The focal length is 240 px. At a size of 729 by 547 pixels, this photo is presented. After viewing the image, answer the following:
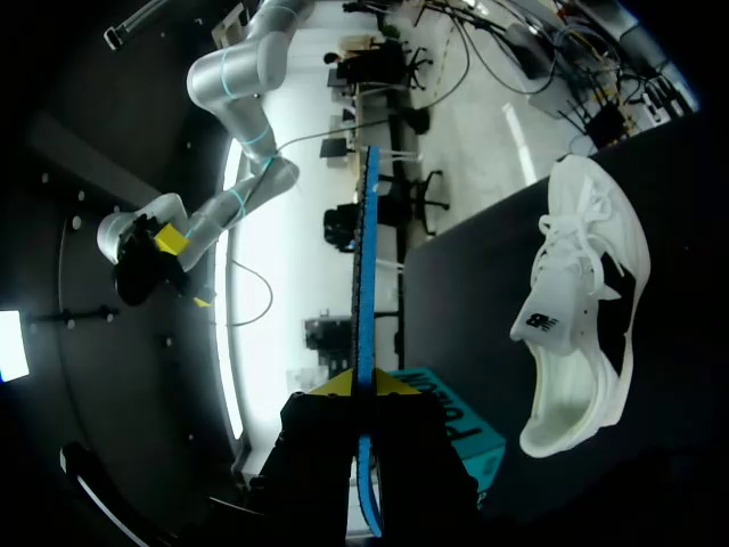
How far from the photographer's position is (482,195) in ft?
4.972

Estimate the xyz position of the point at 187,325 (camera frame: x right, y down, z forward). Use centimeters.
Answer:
(-245.8, 63.0, 261.7)

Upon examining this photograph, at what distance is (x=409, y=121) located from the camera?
2236 millimetres

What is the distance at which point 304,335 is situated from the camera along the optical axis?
2.753m

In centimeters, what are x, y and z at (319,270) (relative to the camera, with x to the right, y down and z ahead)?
(-60.9, -11.9, 315.5)

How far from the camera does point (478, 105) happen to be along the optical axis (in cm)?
131.8

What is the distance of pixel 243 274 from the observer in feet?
10.031

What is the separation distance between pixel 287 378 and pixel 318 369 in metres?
0.608

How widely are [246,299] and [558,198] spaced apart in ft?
11.279

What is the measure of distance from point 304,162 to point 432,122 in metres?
1.915

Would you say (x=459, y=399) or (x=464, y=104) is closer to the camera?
(x=459, y=399)

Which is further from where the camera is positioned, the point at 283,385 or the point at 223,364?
the point at 283,385

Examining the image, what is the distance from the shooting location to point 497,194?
52.92 inches

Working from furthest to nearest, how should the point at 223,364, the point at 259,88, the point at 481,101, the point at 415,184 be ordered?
the point at 223,364, the point at 415,184, the point at 481,101, the point at 259,88

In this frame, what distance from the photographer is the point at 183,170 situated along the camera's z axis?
97.29 inches

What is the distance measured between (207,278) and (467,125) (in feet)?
11.090

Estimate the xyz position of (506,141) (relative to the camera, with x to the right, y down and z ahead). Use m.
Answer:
(0.889, -0.870, 1.145)

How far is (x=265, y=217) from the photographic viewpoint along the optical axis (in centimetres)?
310.4

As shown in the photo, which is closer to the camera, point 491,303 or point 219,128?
point 491,303

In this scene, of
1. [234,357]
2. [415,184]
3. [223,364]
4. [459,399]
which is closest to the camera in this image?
[459,399]

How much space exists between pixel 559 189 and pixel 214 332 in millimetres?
3139

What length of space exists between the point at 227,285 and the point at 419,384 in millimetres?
3258

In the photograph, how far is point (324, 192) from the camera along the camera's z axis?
3193 mm
